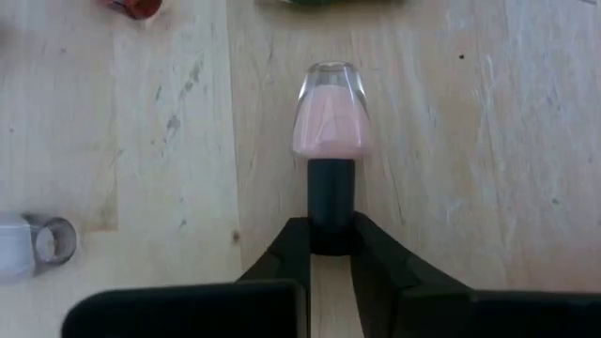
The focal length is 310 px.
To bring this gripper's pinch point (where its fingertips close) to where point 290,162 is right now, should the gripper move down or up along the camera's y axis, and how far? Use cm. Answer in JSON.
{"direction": "up", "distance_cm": 2.2}

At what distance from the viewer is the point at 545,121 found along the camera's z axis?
4.05 inches

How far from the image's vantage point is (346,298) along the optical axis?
0.338 feet

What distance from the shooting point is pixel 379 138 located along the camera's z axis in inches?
4.13

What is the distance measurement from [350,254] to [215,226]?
0.05 m

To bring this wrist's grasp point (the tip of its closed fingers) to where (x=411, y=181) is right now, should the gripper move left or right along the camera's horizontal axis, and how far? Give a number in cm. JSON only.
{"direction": "right", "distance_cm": 2.7}

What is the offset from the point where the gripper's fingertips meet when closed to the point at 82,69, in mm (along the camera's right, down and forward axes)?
(-91, -57, 1)

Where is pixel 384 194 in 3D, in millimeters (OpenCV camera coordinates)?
(28, 8, 104)

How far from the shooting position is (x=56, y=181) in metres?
0.11

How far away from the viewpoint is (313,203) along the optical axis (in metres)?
0.10

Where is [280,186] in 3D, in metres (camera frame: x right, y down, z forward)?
(-0.008, 0.005, 0.106)

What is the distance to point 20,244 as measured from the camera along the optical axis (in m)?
0.10

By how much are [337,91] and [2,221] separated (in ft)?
0.39

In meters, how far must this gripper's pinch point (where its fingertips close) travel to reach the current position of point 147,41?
0.09

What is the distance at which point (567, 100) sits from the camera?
4.05 inches

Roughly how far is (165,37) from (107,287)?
0.09 m

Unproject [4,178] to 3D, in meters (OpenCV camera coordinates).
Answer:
(-0.109, 0.002, 0.110)

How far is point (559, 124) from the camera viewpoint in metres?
0.10

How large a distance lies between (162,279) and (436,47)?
0.412 ft

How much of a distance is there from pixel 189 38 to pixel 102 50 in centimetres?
3.2

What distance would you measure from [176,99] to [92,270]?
0.223 feet

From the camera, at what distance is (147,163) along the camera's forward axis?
0.11 meters
